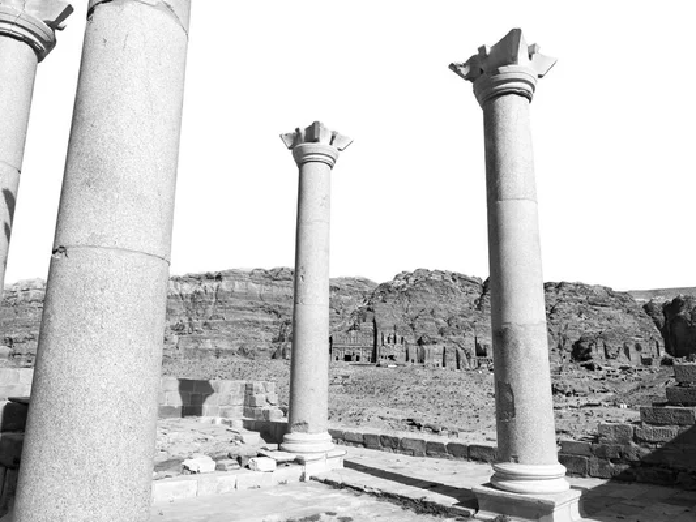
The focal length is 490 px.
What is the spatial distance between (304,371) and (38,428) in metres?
7.53

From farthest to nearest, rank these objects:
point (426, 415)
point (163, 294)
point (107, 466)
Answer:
point (426, 415) > point (163, 294) > point (107, 466)

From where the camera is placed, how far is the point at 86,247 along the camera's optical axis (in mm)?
3168

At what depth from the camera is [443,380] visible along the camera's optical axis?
161 ft

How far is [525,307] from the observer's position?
23.3 ft

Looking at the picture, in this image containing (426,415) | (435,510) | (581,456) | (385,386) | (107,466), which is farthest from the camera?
(385,386)

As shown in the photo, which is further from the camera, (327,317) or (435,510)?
(327,317)

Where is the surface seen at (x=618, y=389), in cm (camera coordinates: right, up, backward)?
(2201, -1049, -4079)

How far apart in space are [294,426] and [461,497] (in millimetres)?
3865

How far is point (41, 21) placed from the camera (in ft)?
25.1

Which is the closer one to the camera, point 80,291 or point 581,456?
point 80,291

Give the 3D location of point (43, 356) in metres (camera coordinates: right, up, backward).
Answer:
(-1.90, -0.60, -3.02)

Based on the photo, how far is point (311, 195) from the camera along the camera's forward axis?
36.1 feet

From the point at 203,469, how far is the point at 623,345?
243ft

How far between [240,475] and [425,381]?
138 feet

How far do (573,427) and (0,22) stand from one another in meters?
22.5

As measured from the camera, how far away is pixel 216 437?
12604 mm

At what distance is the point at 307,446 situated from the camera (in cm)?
966

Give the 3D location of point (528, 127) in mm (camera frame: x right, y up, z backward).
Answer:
(2810, 2090, -7774)

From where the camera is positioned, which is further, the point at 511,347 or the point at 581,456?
the point at 581,456

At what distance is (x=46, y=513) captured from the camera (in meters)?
2.74

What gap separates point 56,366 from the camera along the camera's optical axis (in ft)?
9.71

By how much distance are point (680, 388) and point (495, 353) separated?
15.4ft
